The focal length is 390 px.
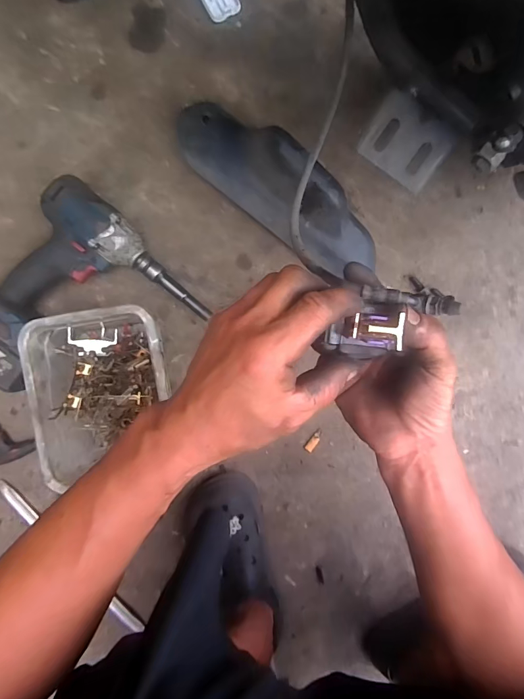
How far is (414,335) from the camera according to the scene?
0.25 meters

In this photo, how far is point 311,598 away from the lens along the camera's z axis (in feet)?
1.84

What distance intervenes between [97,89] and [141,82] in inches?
2.26

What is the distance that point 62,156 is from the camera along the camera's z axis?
0.49 meters

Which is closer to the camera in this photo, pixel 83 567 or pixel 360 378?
pixel 83 567

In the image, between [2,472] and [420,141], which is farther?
[2,472]

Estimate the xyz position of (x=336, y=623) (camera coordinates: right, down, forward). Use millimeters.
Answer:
(105, 384, 557)

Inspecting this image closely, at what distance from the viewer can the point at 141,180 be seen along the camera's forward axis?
50.1cm

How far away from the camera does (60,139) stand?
49.3cm

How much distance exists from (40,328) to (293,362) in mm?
331

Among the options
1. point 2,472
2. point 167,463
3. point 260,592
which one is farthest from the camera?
point 2,472

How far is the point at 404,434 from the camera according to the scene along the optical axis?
28.6 centimetres

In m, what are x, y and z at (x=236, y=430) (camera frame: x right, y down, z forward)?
(-0.014, 0.045, 0.218)

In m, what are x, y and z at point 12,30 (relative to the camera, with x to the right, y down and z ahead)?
(-0.322, -0.413, 0.487)

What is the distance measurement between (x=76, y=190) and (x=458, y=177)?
488mm

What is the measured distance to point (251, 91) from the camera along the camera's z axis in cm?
50.5

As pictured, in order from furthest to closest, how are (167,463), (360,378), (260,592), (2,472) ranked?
(2,472)
(260,592)
(360,378)
(167,463)

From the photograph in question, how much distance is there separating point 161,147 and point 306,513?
1.757 feet

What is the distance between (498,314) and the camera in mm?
531

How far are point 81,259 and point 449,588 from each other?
0.49 meters

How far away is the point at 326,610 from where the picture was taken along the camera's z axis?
55.4 cm

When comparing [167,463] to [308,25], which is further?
[308,25]

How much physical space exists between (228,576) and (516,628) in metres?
0.29
